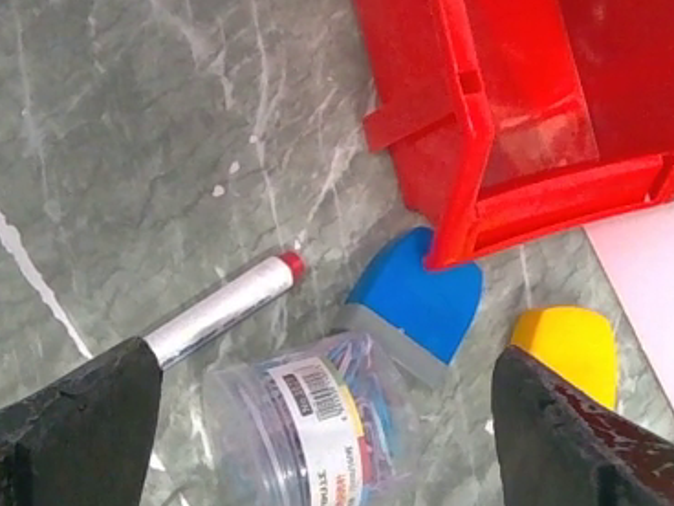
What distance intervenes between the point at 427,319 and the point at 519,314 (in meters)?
0.058

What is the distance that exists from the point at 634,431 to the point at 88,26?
242mm

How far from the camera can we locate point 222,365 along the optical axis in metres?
0.285

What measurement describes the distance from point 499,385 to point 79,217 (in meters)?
0.182

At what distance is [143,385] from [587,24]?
27.3 cm

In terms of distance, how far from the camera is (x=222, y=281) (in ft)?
0.945

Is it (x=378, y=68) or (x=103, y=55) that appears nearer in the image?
(x=103, y=55)

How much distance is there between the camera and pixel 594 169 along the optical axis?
0.296m

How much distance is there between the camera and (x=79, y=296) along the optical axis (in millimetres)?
270

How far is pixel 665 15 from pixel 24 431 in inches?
11.15

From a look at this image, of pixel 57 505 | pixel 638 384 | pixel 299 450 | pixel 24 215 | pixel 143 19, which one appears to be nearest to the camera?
pixel 57 505

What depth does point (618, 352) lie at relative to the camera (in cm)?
34.7

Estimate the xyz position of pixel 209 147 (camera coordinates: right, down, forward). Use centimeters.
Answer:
(-4.6, -3.8, 29.1)

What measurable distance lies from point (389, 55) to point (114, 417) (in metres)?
0.206

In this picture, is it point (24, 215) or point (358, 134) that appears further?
point (358, 134)

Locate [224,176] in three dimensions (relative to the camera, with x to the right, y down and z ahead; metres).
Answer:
(-0.041, -0.028, 0.292)

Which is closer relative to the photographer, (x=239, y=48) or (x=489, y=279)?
(x=239, y=48)

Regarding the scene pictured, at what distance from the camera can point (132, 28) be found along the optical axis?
285 mm

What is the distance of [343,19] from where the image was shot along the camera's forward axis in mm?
315

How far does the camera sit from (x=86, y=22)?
28.0cm

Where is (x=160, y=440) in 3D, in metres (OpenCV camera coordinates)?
(-0.061, 0.065, 0.275)

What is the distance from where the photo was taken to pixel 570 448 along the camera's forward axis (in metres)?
0.094

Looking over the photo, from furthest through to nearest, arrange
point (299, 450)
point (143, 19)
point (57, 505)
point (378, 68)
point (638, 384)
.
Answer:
point (638, 384) > point (378, 68) > point (143, 19) > point (299, 450) > point (57, 505)
